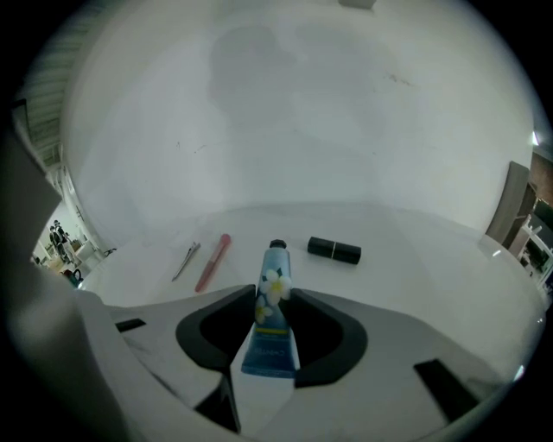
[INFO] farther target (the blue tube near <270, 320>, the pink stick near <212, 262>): the pink stick
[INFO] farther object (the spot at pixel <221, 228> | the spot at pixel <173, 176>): the spot at pixel <173, 176>
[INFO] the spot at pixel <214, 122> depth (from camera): 10 in
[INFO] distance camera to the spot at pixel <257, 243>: 9 in
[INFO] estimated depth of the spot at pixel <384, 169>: 9 in
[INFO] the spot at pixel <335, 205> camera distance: 12 in
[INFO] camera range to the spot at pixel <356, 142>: 9 in
